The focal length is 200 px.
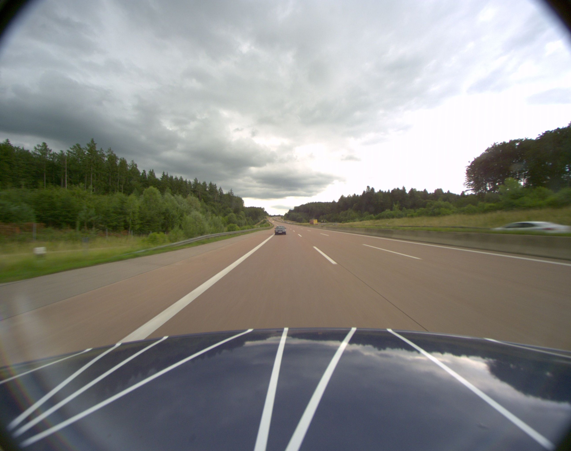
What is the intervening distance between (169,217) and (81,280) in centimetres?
4873

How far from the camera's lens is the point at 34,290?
5.86m

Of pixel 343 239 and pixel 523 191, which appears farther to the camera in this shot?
pixel 523 191

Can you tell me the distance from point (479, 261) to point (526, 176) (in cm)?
10238

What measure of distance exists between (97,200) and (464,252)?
5400cm

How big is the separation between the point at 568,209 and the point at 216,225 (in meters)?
50.6

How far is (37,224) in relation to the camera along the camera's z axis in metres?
23.4

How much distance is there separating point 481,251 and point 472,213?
139ft

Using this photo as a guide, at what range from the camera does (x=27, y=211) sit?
24.1 metres

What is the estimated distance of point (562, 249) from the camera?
731 centimetres

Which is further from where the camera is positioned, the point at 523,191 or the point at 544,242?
the point at 523,191

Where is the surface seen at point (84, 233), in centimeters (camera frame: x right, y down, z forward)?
(-2950, 81, 2931)

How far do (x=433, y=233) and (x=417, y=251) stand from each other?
4363mm

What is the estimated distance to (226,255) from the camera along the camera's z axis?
11.6 meters

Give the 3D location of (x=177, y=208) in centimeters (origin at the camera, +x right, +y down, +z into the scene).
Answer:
(-3156, -567, 5805)

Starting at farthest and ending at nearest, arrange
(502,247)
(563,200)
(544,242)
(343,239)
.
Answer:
(563,200), (343,239), (502,247), (544,242)

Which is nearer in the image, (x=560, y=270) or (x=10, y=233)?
(x=560, y=270)

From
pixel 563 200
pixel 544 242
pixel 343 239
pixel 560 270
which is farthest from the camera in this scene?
pixel 563 200

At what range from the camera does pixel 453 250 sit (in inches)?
438

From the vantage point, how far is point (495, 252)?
948 centimetres

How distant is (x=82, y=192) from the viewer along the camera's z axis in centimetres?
4421

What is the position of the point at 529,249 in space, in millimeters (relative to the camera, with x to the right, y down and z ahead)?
(10075, 904, 8334)

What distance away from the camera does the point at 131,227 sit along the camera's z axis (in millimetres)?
37687
